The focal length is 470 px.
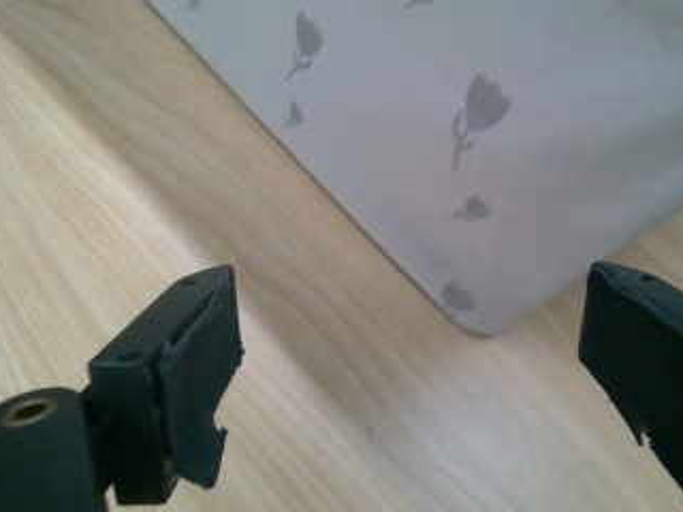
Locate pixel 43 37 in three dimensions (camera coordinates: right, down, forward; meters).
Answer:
(-0.178, -0.131, 0.289)

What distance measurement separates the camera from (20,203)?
0.768ft

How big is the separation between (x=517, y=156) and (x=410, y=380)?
0.121 metres

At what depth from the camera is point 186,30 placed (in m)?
0.296

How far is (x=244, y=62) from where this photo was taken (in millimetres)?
264

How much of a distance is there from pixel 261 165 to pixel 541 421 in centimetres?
20.8

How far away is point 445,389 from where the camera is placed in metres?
0.230

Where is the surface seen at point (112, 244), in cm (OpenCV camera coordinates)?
(-11.1, -0.6, 23.3)

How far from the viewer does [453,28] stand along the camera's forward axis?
15.5 centimetres

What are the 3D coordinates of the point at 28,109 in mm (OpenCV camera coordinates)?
(-169, -79, 262)

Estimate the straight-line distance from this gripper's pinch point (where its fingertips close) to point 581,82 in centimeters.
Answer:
8.3

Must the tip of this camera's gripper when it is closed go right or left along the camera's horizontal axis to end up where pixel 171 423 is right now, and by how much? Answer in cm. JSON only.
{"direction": "left", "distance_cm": 4.0}

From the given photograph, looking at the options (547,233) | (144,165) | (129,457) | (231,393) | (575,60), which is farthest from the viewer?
(144,165)

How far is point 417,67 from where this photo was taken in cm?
17.4

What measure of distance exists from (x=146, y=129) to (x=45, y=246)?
8.6cm

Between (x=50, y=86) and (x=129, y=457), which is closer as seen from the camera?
(x=129, y=457)

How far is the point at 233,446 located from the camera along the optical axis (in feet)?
0.659

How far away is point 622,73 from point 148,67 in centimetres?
26.9

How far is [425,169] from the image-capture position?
7.82 inches

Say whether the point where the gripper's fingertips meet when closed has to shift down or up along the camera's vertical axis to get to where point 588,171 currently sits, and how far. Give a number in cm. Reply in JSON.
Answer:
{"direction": "up", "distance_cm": 3.4}

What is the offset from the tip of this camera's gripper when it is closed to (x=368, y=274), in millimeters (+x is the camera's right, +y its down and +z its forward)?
(-2, 3, 141)

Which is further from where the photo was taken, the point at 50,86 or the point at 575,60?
the point at 50,86

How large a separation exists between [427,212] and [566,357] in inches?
4.81

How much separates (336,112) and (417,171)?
52 mm

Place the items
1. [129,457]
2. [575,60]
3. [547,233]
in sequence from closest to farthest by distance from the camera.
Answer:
[129,457] < [575,60] < [547,233]

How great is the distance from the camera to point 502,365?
241 mm

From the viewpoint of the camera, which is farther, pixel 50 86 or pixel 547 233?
pixel 50 86
